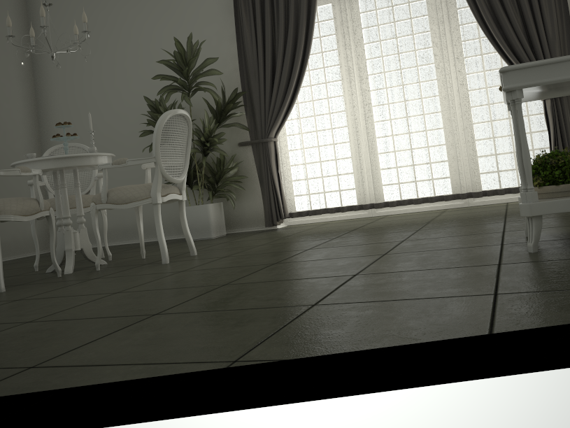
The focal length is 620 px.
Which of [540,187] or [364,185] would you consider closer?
[540,187]

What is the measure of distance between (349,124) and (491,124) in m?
1.39

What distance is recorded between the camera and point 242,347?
5.43 feet

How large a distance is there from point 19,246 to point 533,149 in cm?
570

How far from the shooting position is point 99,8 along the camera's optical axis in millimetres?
7267

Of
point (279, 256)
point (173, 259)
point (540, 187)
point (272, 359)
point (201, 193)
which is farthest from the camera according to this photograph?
point (201, 193)

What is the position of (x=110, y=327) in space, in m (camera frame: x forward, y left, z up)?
(2.18, 0.60, -0.39)

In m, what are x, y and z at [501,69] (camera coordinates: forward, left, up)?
(2.59, -0.93, 0.62)

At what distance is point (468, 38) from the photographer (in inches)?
229

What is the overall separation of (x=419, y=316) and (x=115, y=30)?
6455mm

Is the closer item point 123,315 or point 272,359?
point 272,359

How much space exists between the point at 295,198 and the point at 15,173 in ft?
10.5

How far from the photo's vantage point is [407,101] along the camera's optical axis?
5.99 metres

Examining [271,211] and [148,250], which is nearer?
[148,250]

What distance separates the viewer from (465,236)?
140 inches

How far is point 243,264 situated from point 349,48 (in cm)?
336

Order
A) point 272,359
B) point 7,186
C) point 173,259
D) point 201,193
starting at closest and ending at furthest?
point 272,359 → point 173,259 → point 201,193 → point 7,186

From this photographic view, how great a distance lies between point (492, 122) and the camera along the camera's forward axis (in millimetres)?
5744

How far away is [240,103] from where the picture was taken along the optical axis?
6722mm

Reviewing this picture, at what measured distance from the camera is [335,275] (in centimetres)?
270

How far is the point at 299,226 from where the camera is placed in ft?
21.5

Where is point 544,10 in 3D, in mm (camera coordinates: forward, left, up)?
(5354, -2330, 1824)

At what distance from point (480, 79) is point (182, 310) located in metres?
4.40
